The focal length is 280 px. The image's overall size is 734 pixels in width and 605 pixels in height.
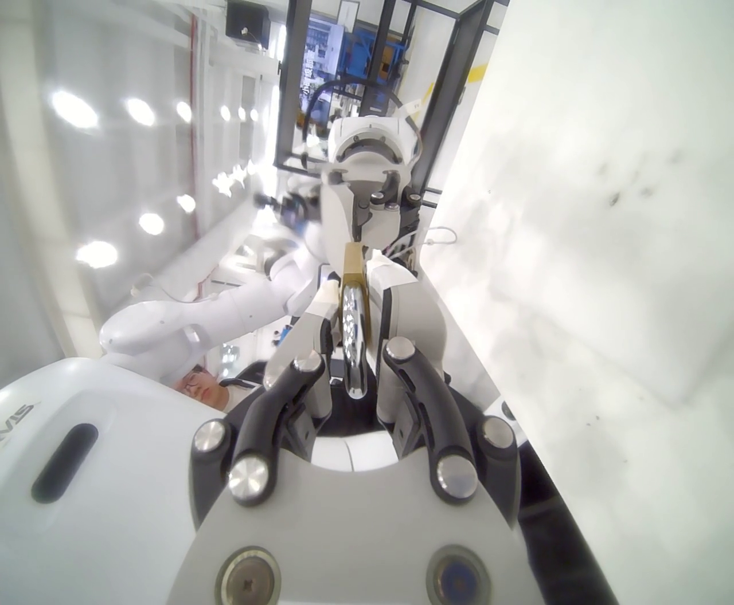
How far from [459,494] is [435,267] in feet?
1.68

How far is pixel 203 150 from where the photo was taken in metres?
4.44

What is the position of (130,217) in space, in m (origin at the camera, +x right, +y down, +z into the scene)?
(-3.241, -1.029, 3.705)

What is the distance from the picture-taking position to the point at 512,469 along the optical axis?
0.212 ft

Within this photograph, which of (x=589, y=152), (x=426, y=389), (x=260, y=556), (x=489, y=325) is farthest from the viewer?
(x=489, y=325)

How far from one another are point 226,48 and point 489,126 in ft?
17.43

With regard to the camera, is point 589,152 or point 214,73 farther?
point 214,73

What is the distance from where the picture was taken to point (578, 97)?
0.25 m

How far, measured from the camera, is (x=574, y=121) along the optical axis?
0.25 meters

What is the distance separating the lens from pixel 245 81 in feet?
14.54

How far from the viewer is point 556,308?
248 millimetres

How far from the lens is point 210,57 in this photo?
390.7 cm

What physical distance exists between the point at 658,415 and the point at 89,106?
4735mm

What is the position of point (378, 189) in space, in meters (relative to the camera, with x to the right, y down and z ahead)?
(0.011, -0.074, 0.201)

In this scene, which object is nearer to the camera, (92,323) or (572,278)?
(572,278)

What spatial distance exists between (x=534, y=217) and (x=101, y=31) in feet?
15.64

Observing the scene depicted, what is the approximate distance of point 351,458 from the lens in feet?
1.08

